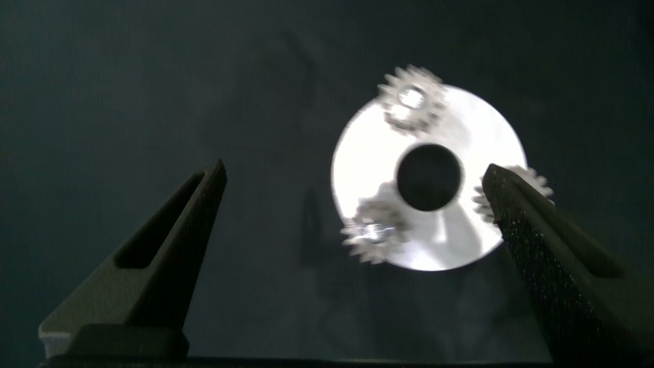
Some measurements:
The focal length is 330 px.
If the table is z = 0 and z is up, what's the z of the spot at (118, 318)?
Relative to the table, the height of the spot at (118, 318) is 19.9 centimeters.
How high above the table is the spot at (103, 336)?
Measured up from the table, the spot at (103, 336) is at 20.4 centimeters.
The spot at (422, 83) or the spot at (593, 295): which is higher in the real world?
The one that's higher is the spot at (593, 295).
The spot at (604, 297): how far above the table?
Measured up from the table, the spot at (604, 297) is at 17.8 centimeters.
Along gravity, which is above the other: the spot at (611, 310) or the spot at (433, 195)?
The one that's higher is the spot at (611, 310).
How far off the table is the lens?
The lens's height over the table is 25.6 centimeters.
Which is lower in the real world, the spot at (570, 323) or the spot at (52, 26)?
The one that's lower is the spot at (52, 26).
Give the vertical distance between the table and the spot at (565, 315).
The spot at (565, 315) is 16.9 centimeters above the table.
